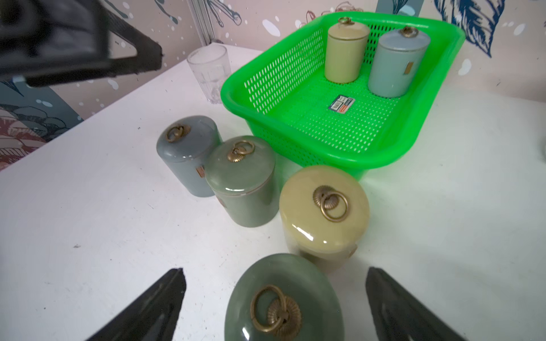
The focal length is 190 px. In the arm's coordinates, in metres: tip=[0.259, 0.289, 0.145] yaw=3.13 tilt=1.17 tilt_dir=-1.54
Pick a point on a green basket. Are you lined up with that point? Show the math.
Green basket: at (279, 93)
Where the gripper would land if lowered straight down: (279, 293)
Offset right in the picture ~ -0.001 m
Offset up in the picture ~ 0.331 m
Picture right, in the arm's axes = (cos(yaw), sin(yaw)) = (cos(3.13), sin(3.13)) = (-1.000, 0.012)
Picture up, in the arm's axes = (-sin(yaw), cos(yaw)) = (-0.012, -1.000)
Move = offset right * picture right + offset up * picture up = -0.001 * (-1.000, 0.012) + 0.331 * (-0.012, -1.000) = (-0.003, -0.331) m
New position = tip + move = (0.259, 0.289) + (-0.003, -0.331) = (0.256, -0.042) m
Distance to move = sqrt((-0.003)**2 + (-0.331)**2) = 0.331 m
Lined up (within 0.02 m)? 0.331 >= 0.02, so no
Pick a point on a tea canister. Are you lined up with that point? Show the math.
Tea canister: at (402, 45)
Where the gripper would land if lowered straight down: (279, 293)
Offset right in the picture ~ 0.207 m
Offset up in the picture ~ 0.328 m
Picture right, in the arm's axes = (cos(yaw), sin(yaw)) = (cos(3.13), sin(3.13)) = (-1.000, 0.012)
Picture up, in the arm's axes = (-sin(yaw), cos(yaw)) = (-0.012, -1.000)
Move = offset right * picture right + offset up * picture up = 0.207 * (-1.000, 0.012) + 0.328 * (-0.012, -1.000) = (-0.211, -0.326) m
New position = tip + move = (0.259, 0.289) + (-0.211, -0.326) = (0.048, -0.037) m
Distance to move = sqrt((-0.211)**2 + (-0.326)**2) = 0.388 m
Lined up (within 0.02 m)? 0.388 >= 0.02, so no
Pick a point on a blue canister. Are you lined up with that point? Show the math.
Blue canister: at (188, 141)
Where the gripper would land if lowered straight down: (279, 293)
Offset right in the picture ~ -0.110 m
Offset up in the picture ~ 0.150 m
Picture right, in the arm's axes = (cos(yaw), sin(yaw)) = (cos(3.13), sin(3.13)) = (-1.000, 0.012)
Picture up, in the arm's axes = (-sin(yaw), cos(yaw)) = (-0.012, -1.000)
Move = offset right * picture right + offset up * picture up = -0.110 * (-1.000, 0.012) + 0.150 * (-0.012, -1.000) = (0.108, -0.151) m
New position = tip + move = (0.259, 0.289) + (0.108, -0.151) = (0.367, 0.138) m
Distance to move = sqrt(0.108**2 + (-0.151)**2) = 0.186 m
Lined up (within 0.02 m)? 0.186 >= 0.02, so no
